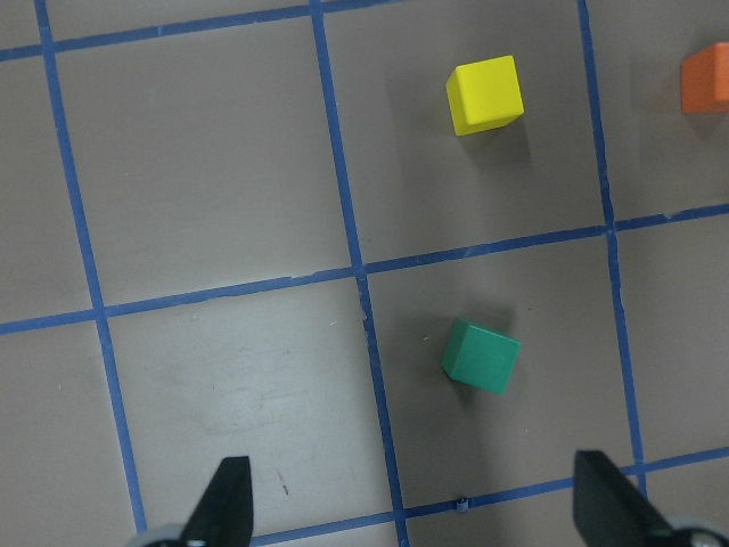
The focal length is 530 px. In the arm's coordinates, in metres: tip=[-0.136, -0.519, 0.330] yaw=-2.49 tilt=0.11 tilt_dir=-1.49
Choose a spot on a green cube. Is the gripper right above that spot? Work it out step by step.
Green cube: at (480, 358)
Going straight down, the gripper lands at: (362, 331)
Gap right in the picture ≈ 0.097 m
Gap up in the picture ≈ -0.018 m
Picture right, in the arm's axes = (cos(yaw), sin(yaw)) = (cos(-2.49), sin(-2.49)) = (-0.795, -0.606)
Picture up, in the arm's axes = (-sin(yaw), cos(yaw)) = (0.606, -0.795)
Move = gap right · picture right + gap up · picture up = 0.097 · (-0.795, -0.606) + (-0.018) · (0.606, -0.795) = (-0.088, -0.044) m
Target = tip + move = (-0.136, -0.519) + (-0.088, -0.044) = (-0.224, -0.563) m
Length of the move = √((-0.088)² + (-0.044)²) = 0.098 m
Lined up (within 0.02 m)? 0.098 ≥ 0.02, so no
